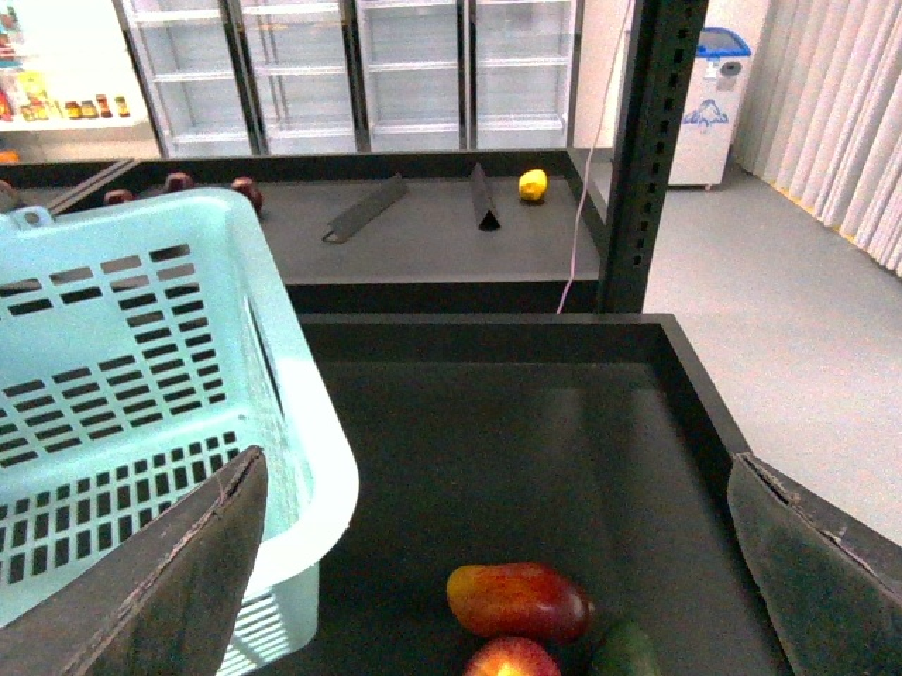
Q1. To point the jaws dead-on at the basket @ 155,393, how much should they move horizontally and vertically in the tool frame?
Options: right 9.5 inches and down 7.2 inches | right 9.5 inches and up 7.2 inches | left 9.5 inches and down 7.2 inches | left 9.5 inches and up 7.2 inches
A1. left 9.5 inches and down 7.2 inches

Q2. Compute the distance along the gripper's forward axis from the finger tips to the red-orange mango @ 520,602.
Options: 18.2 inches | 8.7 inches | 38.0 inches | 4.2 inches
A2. 8.7 inches

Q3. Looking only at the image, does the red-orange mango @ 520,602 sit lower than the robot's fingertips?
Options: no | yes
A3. yes

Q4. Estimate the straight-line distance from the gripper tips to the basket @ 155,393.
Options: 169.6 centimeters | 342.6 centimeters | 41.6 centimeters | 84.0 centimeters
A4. 41.6 centimeters

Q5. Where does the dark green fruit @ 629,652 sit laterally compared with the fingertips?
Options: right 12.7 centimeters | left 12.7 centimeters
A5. right 12.7 centimeters

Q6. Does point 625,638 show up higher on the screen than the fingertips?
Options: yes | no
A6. no

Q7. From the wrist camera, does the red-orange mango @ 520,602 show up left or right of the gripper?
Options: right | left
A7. right

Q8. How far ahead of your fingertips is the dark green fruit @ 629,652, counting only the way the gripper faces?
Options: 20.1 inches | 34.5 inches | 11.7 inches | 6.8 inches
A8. 6.8 inches

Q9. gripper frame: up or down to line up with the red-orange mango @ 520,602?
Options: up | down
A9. down

